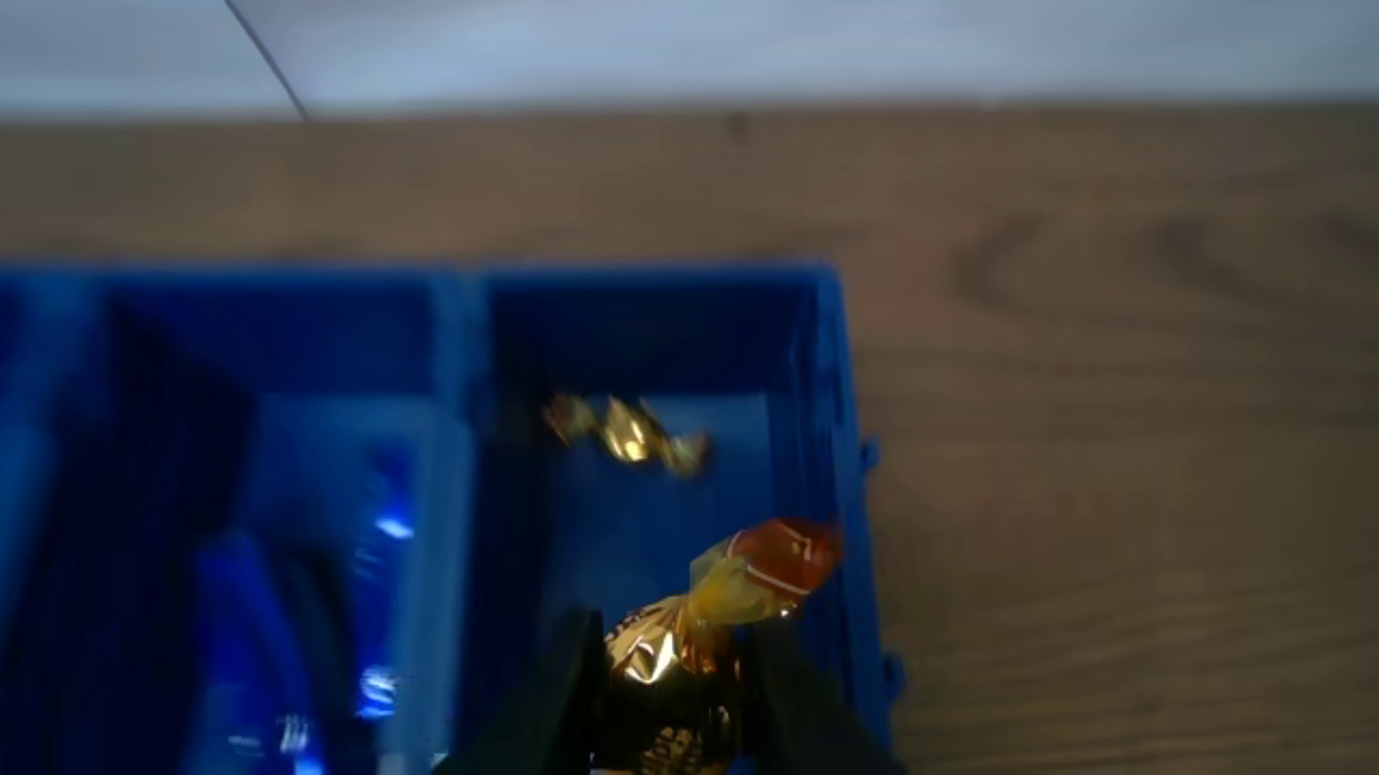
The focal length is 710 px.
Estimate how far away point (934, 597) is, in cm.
24.2
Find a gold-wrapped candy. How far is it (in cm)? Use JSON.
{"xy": [630, 431], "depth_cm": 24.5}
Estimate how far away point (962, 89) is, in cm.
31.4
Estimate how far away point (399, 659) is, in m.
0.15
